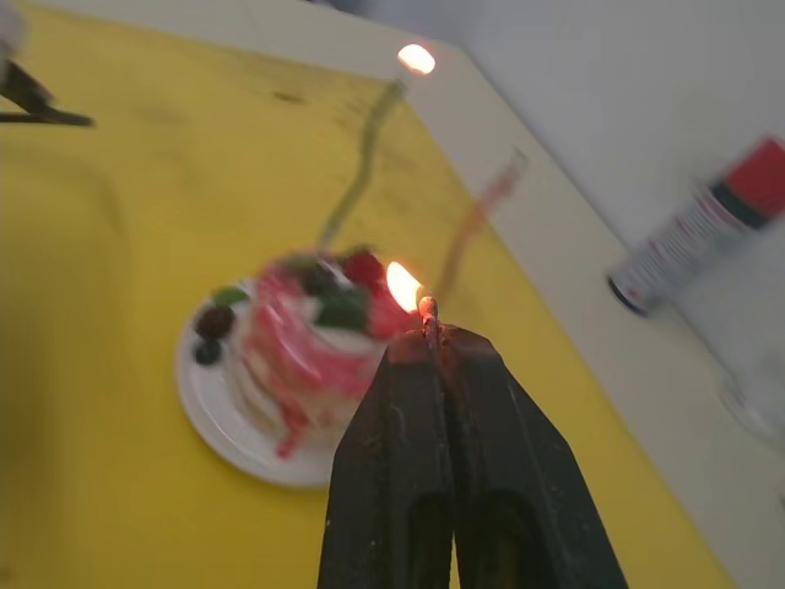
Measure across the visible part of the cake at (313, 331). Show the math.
Physical size ≈ 9.3 cm
Edge pixels: (256, 424), (365, 249)
Size in pixels = √((365 − 256)² + (424 − 249)²) = 206 px
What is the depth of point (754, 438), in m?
0.468
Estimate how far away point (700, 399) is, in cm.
47.0
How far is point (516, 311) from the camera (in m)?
0.399
